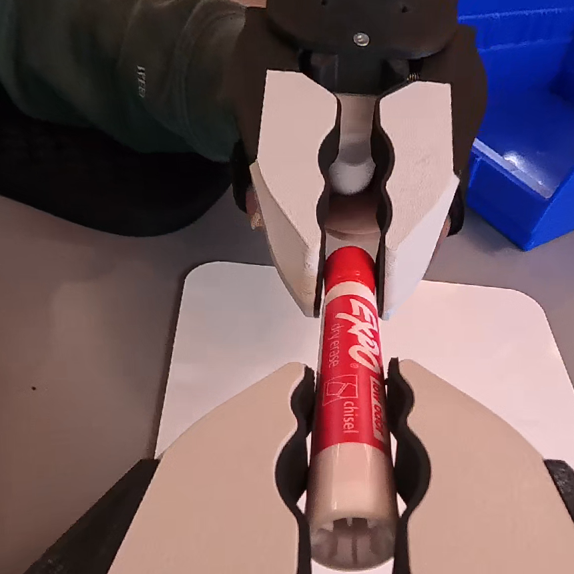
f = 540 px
- distant one of pixel (303, 358), pixel (113, 15): pixel (113, 15)
- farther from viewpoint pixel (428, 400) vs pixel (155, 107): pixel (155, 107)
- farther from lens, pixel (257, 445) or pixel (417, 562): pixel (257, 445)
- range to pixel (396, 346): 0.310 m
